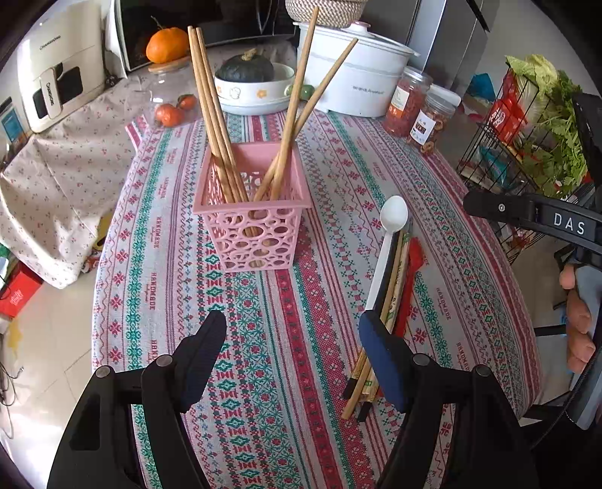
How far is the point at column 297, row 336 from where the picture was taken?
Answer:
~202 millimetres
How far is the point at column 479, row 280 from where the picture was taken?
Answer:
~245 millimetres
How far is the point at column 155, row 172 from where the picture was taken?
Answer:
~284 millimetres
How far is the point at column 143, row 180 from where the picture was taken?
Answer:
~274 millimetres
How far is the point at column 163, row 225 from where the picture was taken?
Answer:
~243 millimetres
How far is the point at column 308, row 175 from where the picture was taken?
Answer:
~304 millimetres
